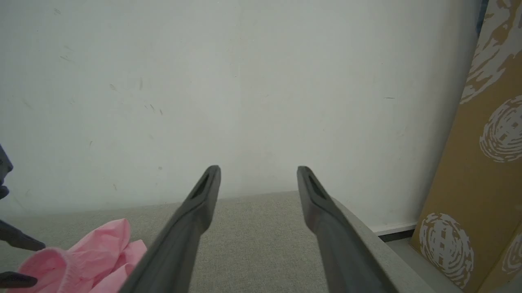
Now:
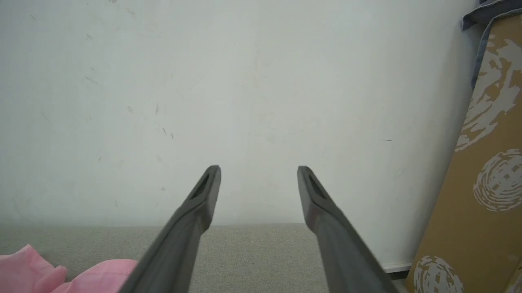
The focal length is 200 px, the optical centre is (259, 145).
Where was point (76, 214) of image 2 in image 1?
[77, 201]
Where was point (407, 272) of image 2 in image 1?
[412, 230]
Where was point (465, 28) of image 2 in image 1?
out of view
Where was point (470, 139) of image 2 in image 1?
[476, 89]
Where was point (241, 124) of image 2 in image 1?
[232, 93]
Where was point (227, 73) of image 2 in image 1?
[211, 37]
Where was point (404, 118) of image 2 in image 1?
[406, 73]
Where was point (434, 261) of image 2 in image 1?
[439, 218]
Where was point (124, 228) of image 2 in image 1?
[123, 209]
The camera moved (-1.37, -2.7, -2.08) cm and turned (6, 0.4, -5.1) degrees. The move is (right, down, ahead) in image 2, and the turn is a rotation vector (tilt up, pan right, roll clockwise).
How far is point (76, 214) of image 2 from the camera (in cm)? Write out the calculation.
Match in image 1: (77, 201)
Lens distortion: too large to triangulate
Depth by eye ~ 52.4 cm
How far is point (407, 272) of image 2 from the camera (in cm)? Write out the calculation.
Match in image 1: (412, 230)
Lens distortion: too large to triangulate
Depth by eye ~ 77.4 cm
